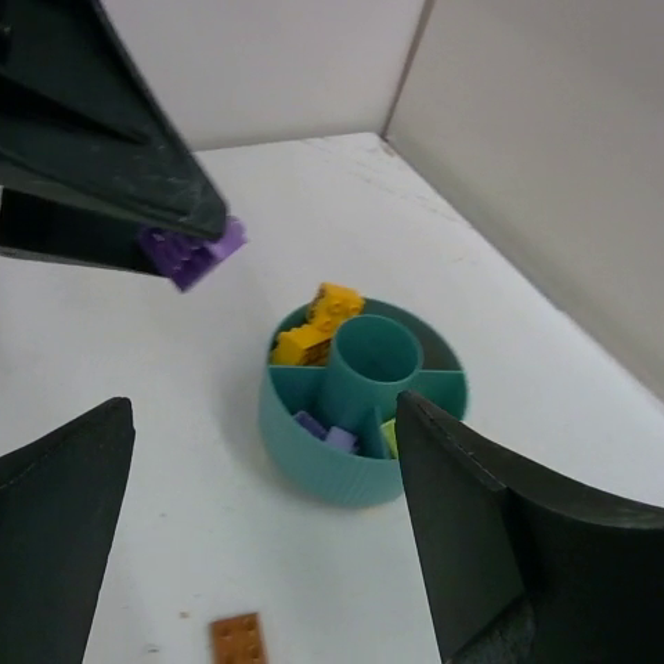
the purple brick located at column 180, row 256 depth along approach from fingertips:
2.7 in.
sideways alignment to the purple brick located at column 180, row 256:
Left 1.2 in.
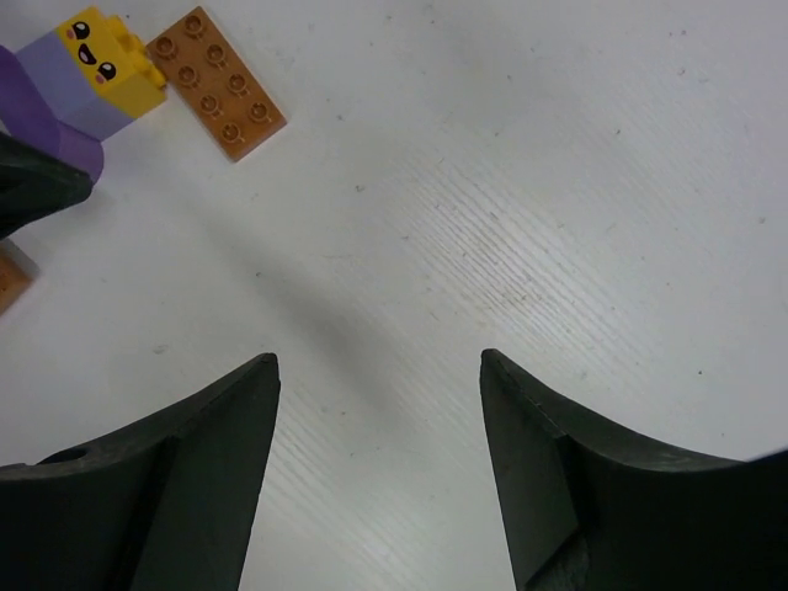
the long brown lego located at column 192, row 54 depth along approach from fingertips:
5.7 in.
sideways alignment to the long brown lego located at column 192, row 54:
Left 3.4 in.
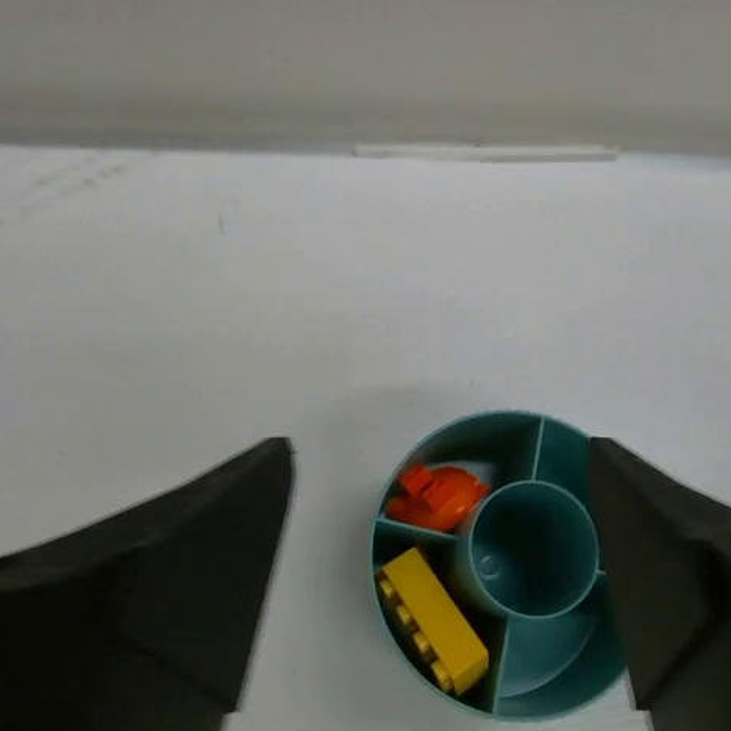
the teal dish located at column 519, row 566 depth along approach from fingertips:
2.4 in.
sideways alignment to the studded yellow brick located at column 456, row 656:
Right 0.2 in.
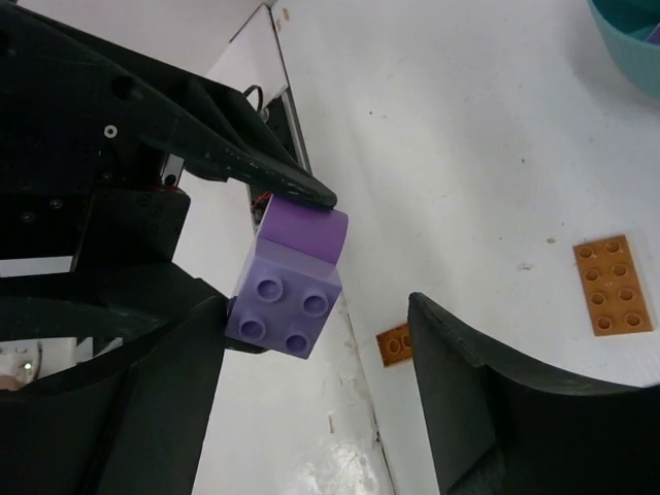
the teal dish located at column 626, row 21 depth along approach from fingertips:
7.7 in.
sideways alignment to the teal dish located at column 626, row 21:
Right 7.6 in.
